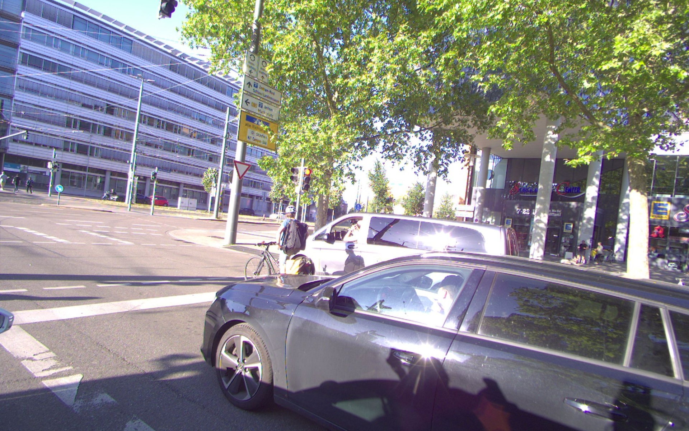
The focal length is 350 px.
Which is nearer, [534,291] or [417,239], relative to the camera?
[534,291]

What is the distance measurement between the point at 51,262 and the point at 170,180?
200 feet

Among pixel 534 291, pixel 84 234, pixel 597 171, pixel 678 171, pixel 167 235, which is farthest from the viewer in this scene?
pixel 678 171

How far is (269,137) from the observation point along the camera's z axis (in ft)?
50.9

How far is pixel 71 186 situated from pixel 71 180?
15.4 ft

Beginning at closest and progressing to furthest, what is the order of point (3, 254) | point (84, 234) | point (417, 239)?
point (417, 239), point (3, 254), point (84, 234)

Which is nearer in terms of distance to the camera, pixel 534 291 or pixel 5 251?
pixel 534 291

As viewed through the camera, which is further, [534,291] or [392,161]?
[392,161]

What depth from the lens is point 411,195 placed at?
45.0 m

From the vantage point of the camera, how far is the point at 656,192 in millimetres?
35904

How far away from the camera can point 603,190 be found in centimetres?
3370

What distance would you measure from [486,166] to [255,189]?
182 ft

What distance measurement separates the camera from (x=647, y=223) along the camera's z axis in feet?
36.8

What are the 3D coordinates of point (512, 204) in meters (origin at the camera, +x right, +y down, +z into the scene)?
(16.36, -1.93, 34.83)

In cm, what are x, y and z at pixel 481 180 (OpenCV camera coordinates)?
(1341, -429, 3500)

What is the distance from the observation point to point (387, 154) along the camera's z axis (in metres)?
22.6

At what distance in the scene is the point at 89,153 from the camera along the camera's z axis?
51.9 m

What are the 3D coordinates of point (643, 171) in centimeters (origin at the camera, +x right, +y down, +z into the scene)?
(959, -166, 1142)

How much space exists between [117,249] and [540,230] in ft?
75.1

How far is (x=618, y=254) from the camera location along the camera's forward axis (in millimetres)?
31745

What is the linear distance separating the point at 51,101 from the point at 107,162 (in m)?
9.82

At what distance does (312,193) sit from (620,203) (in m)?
30.9

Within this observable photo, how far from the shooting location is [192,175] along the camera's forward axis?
6567 cm
